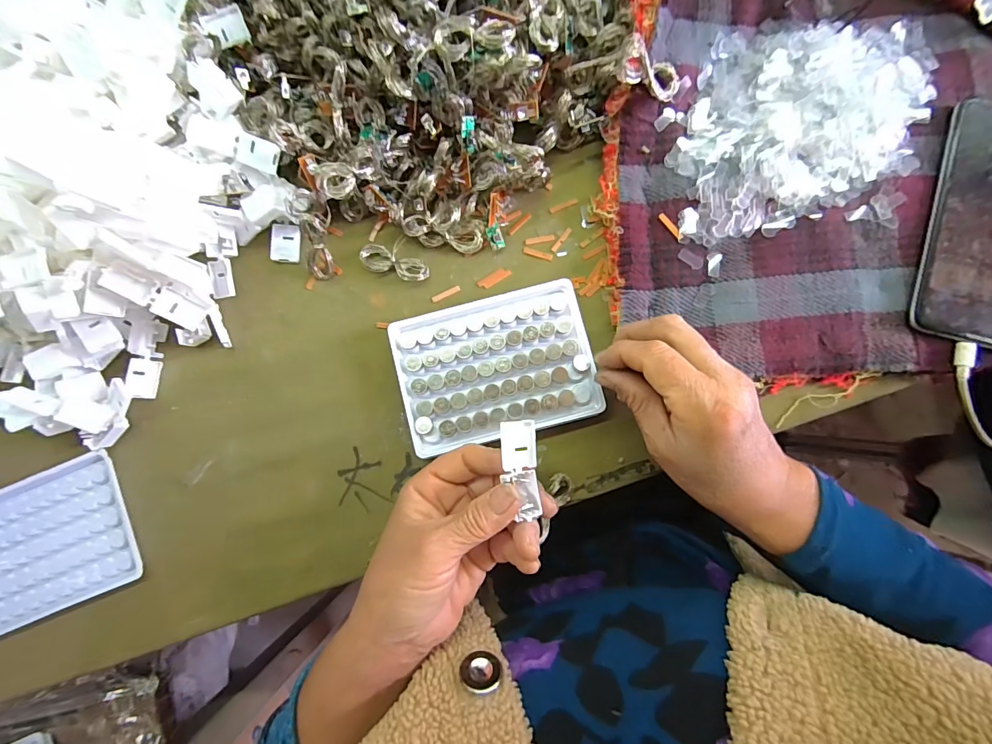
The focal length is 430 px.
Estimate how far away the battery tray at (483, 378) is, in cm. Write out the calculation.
Opposite edges: (399, 391), (589, 343)
Physical size ≈ 13.4 cm
Apparent size = √((589 - 399)² + (391 - 343)²) = 196 px
Distance from the camera = focal length × physical size / apparent size = 430 × 13.4 / 196 = 29.4 cm
